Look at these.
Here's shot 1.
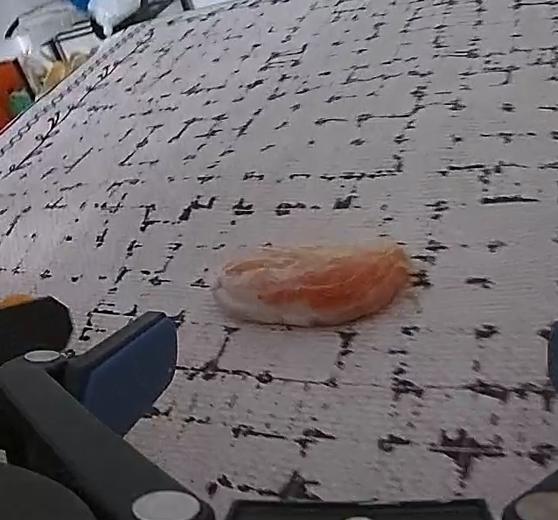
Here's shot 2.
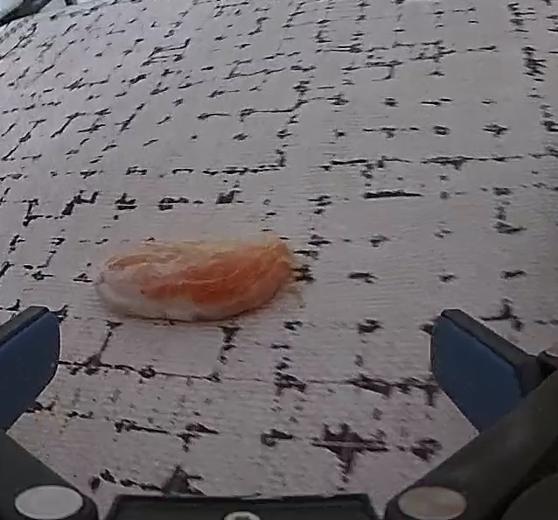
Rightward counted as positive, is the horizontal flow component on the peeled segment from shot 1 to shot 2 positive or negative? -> negative
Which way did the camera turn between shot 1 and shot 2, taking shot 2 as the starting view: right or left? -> left
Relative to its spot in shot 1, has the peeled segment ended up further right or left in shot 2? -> left
